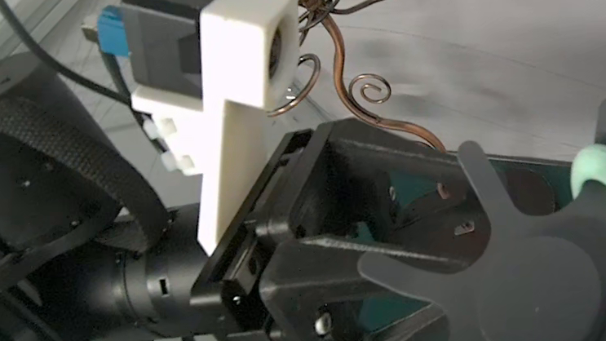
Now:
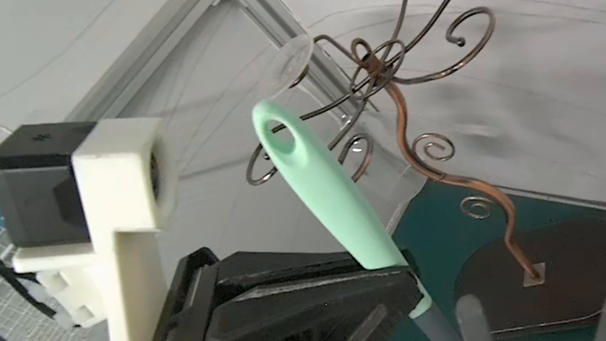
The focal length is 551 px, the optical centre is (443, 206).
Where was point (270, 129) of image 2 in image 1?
moved
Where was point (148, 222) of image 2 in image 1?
moved
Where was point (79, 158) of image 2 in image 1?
moved
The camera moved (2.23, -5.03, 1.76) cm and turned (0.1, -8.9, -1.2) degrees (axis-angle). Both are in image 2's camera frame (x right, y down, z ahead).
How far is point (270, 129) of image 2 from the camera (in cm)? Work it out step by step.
Same point in image 1: it moved, so can't triangulate
Estimated depth ≈ 18.1 cm
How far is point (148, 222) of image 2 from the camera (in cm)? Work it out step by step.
Same point in image 1: it moved, so can't triangulate
Estimated depth ≈ 17.7 cm
